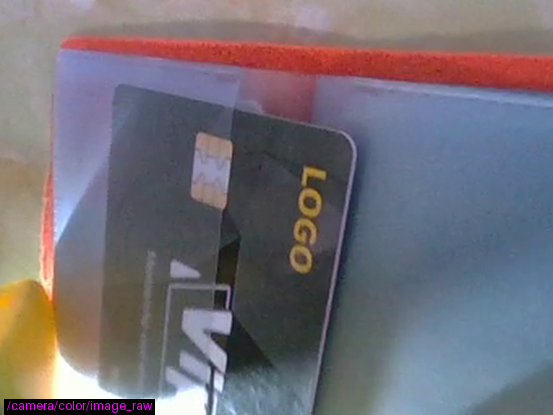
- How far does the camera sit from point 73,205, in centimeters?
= 13.7
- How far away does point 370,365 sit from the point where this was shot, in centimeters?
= 9.8
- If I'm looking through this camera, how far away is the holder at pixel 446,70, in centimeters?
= 9.0
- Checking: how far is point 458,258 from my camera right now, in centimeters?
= 8.8
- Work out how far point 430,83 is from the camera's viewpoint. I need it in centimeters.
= 9.1
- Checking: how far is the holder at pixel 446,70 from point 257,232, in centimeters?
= 4.0
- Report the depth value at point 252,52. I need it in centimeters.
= 11.1
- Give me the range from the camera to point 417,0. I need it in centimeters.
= 9.5
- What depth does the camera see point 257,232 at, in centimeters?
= 10.8
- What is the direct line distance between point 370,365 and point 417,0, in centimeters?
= 5.6
